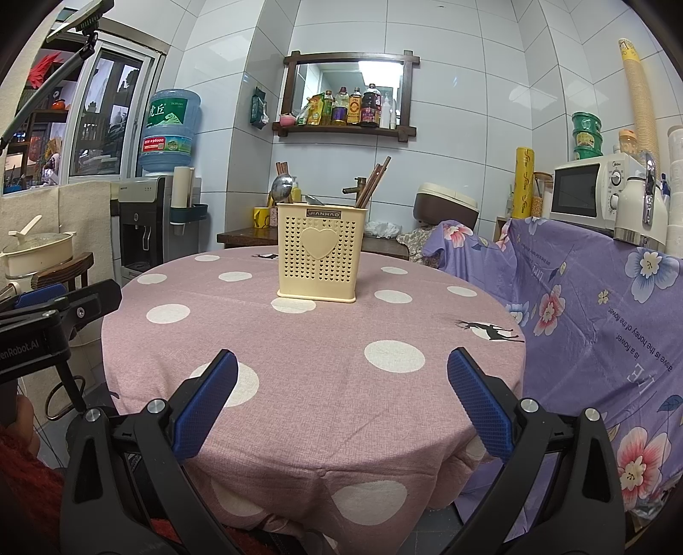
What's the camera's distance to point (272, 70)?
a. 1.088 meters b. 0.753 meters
a
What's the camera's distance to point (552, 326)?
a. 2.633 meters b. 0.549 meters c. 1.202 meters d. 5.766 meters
b
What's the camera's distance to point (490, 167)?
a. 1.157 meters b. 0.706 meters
a
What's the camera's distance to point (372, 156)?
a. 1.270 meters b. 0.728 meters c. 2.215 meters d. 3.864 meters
a
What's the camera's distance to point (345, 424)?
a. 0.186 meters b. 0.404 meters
a
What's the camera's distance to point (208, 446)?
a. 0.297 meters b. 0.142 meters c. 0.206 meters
b
